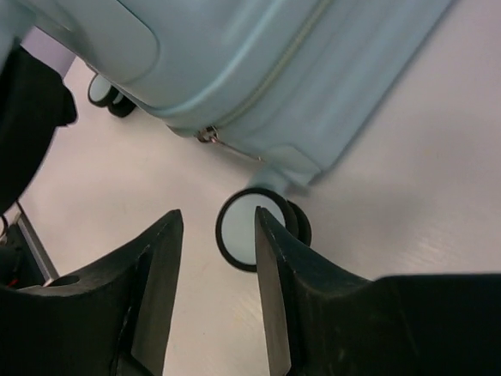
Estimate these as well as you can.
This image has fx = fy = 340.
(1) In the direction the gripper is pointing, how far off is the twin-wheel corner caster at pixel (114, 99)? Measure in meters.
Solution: 0.314
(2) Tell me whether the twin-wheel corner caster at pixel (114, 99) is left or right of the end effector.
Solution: left
